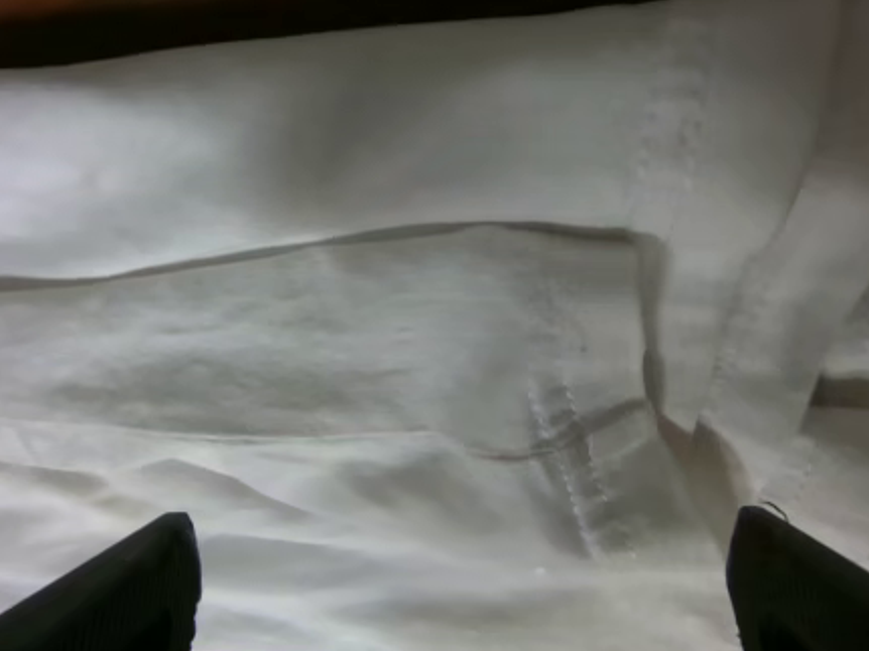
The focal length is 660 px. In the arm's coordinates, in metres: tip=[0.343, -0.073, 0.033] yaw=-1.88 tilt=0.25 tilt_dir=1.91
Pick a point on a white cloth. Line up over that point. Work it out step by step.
White cloth: pixel (408, 295)
Where the gripper would land: (481, 462)
Offset right in the image ≈ -0.015 m
Offset up in the image ≈ 0.027 m
Image right, in the arm's axes = (cos(yaw), sin(yaw)) = (cos(-1.88), sin(-1.88)) = (-0.304, -0.953)
Image up, in the arm's axes = (-sin(yaw), cos(yaw)) = (0.953, -0.304)
Move = offset right * image right + offset up * image up = -0.015 * (-0.304, -0.953) + 0.027 * (0.953, -0.304) = (0.030, 0.006) m
Target = tip + move = (0.343, -0.073) + (0.030, 0.006) = (0.373, -0.067) m
Length of the move = sqrt(0.030^2 + 0.006^2) = 0.031 m
Lined up before moving (within 0.02 m)? 0.031 >= 0.02, so no
